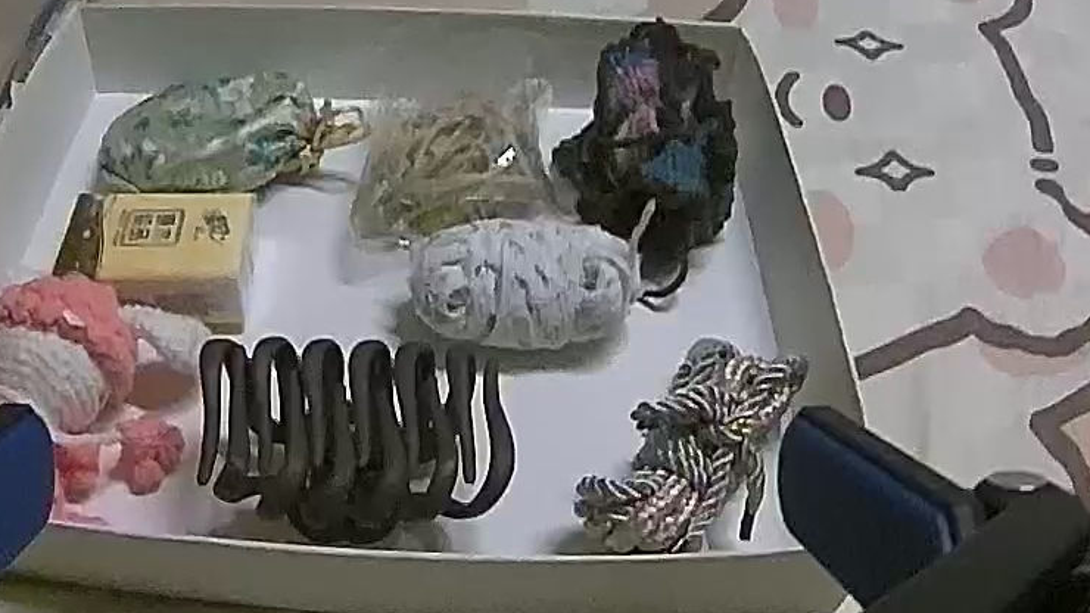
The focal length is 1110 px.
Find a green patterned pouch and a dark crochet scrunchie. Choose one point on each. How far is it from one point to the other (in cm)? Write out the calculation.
Green patterned pouch: pixel (205, 134), depth ≈ 44.1 cm
Dark crochet scrunchie: pixel (653, 146), depth ≈ 42.1 cm
Difference in the image plane ≈ 17.7 cm
Depth difference = 44.1 - 42.1 = 2.0 cm
Total distance = √(difference in the image plane² + depth difference²) = √(17.7² + 2.0²) = 17.8 cm
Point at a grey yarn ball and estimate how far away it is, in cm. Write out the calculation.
Position in the image: (520, 286)
Edges: (408, 290), (638, 284)
Apparent span = √((638 - 408)² + (290 - 284)²) = 230 px
Actual span ≈ 8.2 cm
Depth = focal length · actual span / apparent span = 1110 · 8.2 / 230 = 39.6 cm
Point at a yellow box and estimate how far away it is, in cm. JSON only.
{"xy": [176, 249], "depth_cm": 40.3}
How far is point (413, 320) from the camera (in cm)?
41.5
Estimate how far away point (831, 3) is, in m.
0.57
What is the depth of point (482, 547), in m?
0.34
